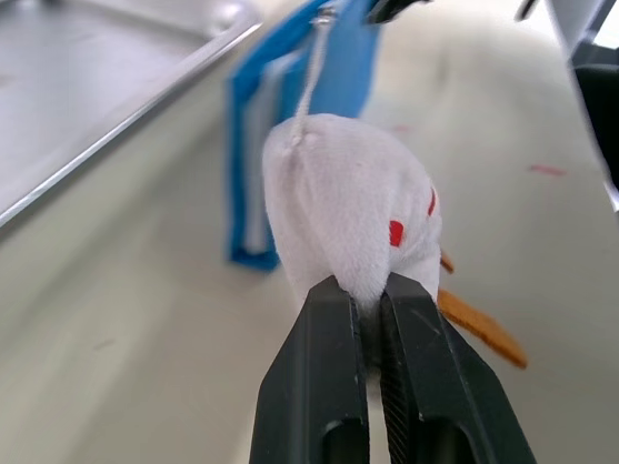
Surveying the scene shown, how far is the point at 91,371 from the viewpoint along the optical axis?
0.15m

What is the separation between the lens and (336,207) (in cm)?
8.8

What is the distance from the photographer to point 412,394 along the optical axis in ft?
0.20

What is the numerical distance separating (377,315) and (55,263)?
6.08 inches

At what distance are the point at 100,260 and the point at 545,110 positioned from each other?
328 millimetres

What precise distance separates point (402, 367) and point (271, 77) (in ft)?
0.30

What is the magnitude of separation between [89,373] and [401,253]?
0.12 meters

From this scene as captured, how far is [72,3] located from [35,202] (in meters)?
0.22

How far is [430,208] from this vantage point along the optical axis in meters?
0.10

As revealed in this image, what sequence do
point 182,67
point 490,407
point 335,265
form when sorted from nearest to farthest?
point 490,407 → point 335,265 → point 182,67

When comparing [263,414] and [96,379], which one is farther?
[96,379]

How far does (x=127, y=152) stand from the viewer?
231mm

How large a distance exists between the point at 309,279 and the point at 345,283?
0.01m

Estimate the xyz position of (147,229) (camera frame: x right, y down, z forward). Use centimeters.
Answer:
(-7.3, -0.1, 19.7)

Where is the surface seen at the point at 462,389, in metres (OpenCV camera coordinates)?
(0.022, 0.022, 0.060)

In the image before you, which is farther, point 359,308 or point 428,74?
point 428,74

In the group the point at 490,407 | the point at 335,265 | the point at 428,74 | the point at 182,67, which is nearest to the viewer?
the point at 490,407

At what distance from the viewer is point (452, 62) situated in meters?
0.38

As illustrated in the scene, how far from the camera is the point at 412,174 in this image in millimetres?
94

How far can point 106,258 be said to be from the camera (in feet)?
0.60

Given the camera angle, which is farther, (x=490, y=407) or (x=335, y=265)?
(x=335, y=265)

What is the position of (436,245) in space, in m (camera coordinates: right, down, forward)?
(0.029, 0.003, 0.099)

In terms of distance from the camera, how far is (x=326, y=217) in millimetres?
89
